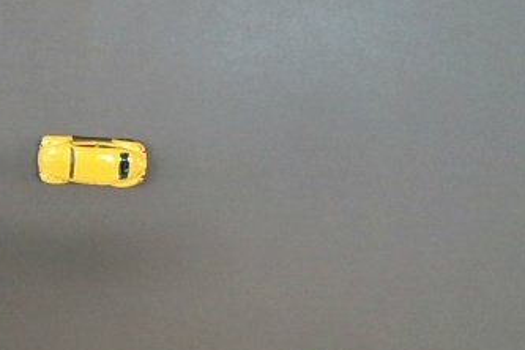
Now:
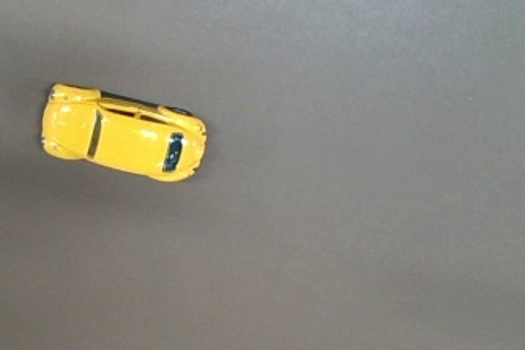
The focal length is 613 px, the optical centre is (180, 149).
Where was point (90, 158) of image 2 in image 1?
[71, 179]
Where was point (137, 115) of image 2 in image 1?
[97, 146]
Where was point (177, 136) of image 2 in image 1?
[124, 155]
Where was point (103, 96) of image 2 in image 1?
[74, 138]
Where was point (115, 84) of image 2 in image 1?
[81, 130]
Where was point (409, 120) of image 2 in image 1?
[279, 119]
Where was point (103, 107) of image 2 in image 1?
[74, 145]
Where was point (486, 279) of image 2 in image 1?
[359, 219]
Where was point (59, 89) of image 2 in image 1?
[45, 138]
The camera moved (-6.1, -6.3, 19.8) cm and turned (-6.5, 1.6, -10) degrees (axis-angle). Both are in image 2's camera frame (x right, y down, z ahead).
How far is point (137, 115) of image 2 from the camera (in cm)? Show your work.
Same point in image 1: (97, 146)
Lens distortion: small
Corrected for the turn = (97, 146) rotated by (6.5, -1.6, 10) degrees = (87, 60)
Parallax in y = 60 - 115 = -55 px
Pixels from centre = 60 - 149 = -89 px
Depth = (focal length × move down - pixels from centre × move ahead) / parallax = (613 × (-6.3) - (-89) × 19.8) / (-55) = (-3861.9 - (-1762.2)) / (-55) = -2099.7 / (-55) = 38.2 cm
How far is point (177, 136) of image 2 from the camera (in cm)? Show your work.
Same point in image 1: (124, 155)
Lens distortion: small
Corrected for the turn = (124, 155) rotated by (6.5, -1.6, 10) degrees = (112, 74)
Parallax in x = 112 - 177 = -65 px
Pixels from centre = 112 - 180 = -68 px
Depth = (focal length × move right - pixels from centre × move ahead) / parallax = (613 × (-6.1) - (-68) × 19.8) / (-65) = (-3739.3 - (-1346.4)) / (-65) = -2392.9 / (-65) = 36.8 cm
